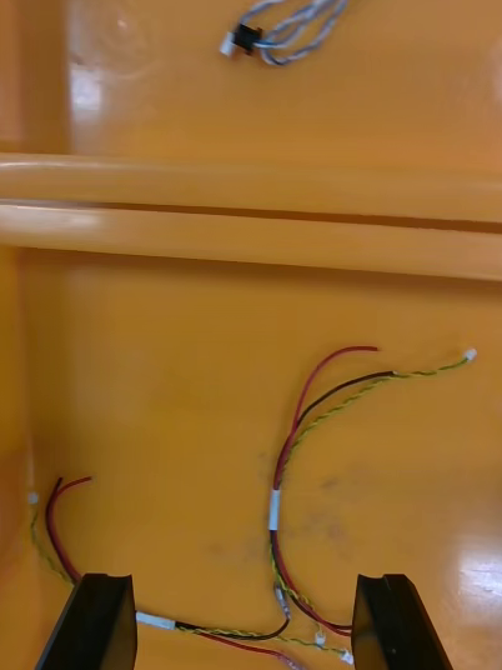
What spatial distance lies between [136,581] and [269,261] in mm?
209

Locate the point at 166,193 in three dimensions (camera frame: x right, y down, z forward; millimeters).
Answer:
(-28, -48, 167)

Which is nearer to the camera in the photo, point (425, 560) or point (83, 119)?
point (83, 119)

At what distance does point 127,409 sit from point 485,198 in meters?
0.186

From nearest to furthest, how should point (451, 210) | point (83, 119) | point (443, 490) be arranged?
1. point (451, 210)
2. point (83, 119)
3. point (443, 490)

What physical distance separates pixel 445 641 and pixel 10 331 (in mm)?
287

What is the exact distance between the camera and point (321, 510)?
10.08 inches

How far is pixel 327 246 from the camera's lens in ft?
0.543

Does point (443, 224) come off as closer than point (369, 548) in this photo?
Yes

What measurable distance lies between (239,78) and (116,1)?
6.1 cm

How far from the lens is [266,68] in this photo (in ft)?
0.699

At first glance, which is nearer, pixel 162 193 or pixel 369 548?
pixel 162 193

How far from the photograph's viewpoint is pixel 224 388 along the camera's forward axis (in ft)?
0.807

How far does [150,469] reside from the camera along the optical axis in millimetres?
259

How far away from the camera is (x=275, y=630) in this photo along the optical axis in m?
0.274

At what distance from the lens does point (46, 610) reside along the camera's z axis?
28.5 cm

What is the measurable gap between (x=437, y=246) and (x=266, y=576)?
0.655 feet

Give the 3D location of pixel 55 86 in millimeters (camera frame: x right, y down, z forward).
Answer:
(-88, -112, 222)

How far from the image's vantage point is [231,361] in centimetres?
24.3

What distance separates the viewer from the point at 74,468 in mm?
262

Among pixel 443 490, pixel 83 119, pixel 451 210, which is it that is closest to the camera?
pixel 451 210

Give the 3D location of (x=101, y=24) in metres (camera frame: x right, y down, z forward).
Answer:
(-0.065, -0.135, 0.215)

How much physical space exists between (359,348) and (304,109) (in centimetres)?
11.0
